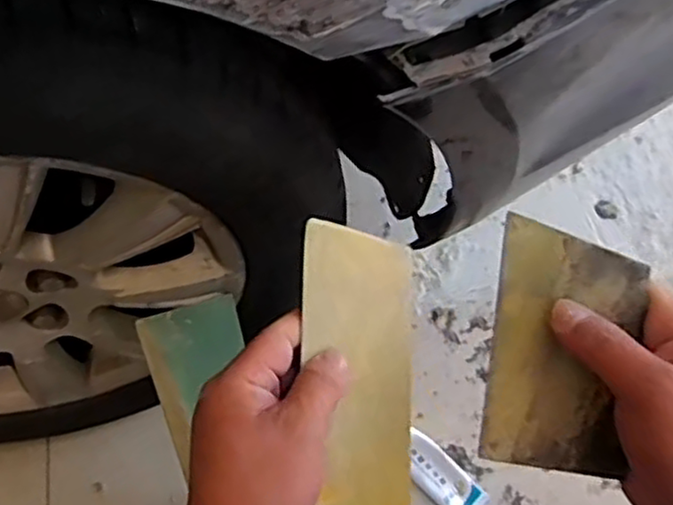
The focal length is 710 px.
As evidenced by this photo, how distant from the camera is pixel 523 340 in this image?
407 millimetres

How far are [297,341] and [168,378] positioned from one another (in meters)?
0.36

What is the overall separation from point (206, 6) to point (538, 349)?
251 mm

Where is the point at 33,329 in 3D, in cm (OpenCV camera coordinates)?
(-30.6, 7.9, 68.3)

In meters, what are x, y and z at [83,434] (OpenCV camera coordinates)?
(-0.326, 0.234, 0.878)

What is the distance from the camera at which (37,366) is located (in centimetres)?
73.4

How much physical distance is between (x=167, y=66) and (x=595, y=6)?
0.26m

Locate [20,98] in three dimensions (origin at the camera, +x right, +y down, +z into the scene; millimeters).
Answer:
(-191, -94, 408)

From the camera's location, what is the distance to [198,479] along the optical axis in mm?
341

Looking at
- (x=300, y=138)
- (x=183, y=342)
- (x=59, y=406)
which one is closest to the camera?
(x=300, y=138)

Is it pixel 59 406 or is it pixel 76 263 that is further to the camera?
pixel 59 406

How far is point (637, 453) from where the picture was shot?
37.3 centimetres

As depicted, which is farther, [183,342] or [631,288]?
[183,342]

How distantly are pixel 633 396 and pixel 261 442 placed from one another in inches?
7.07

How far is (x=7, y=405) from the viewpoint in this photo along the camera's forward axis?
0.78 metres

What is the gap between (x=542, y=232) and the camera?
0.40 meters

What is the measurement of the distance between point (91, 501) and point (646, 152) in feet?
3.29

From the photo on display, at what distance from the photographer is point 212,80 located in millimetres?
457

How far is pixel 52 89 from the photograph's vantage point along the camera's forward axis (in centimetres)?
41.4

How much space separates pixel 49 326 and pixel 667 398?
1.798 feet

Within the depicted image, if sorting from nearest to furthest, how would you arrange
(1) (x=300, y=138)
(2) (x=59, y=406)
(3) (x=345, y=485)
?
(3) (x=345, y=485) → (1) (x=300, y=138) → (2) (x=59, y=406)

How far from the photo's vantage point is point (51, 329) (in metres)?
0.69

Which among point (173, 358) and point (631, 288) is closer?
point (631, 288)
